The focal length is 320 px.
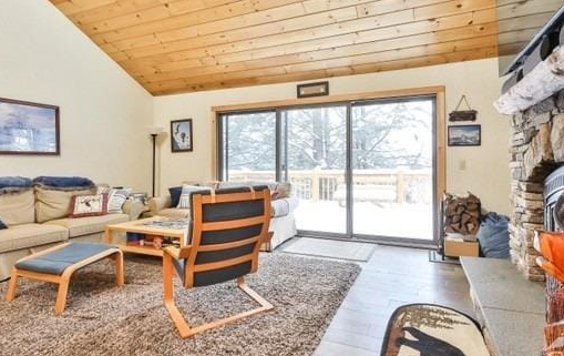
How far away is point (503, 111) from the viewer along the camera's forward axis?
7.37ft

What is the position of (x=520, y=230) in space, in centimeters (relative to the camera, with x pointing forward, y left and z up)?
(234, -177, -39)

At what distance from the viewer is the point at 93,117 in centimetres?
470

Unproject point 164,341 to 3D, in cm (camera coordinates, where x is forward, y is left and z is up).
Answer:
(186, 69, -96)

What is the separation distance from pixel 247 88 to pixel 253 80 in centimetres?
20

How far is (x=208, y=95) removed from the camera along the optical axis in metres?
5.23

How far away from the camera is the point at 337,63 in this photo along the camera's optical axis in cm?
411

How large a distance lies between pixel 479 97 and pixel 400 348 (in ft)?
10.3

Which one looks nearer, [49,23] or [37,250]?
[37,250]

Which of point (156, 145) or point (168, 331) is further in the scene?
point (156, 145)

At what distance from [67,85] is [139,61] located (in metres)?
1.02

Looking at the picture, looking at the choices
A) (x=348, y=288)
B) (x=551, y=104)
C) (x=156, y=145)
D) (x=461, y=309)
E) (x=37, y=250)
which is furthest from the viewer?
(x=156, y=145)

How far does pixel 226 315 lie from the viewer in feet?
7.09

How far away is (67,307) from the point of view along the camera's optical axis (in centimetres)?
229

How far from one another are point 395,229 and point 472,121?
1.63 m

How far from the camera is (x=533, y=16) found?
7.76ft

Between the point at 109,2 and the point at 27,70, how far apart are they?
129 centimetres

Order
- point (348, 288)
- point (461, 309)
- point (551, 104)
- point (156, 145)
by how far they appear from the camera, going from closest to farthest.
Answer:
point (551, 104) < point (461, 309) < point (348, 288) < point (156, 145)

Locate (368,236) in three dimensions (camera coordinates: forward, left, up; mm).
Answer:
(4328, -1180, -804)

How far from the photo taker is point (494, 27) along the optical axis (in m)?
3.16

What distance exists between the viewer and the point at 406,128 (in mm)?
4137

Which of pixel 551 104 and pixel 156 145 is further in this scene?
pixel 156 145

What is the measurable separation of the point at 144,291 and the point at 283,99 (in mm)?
3131
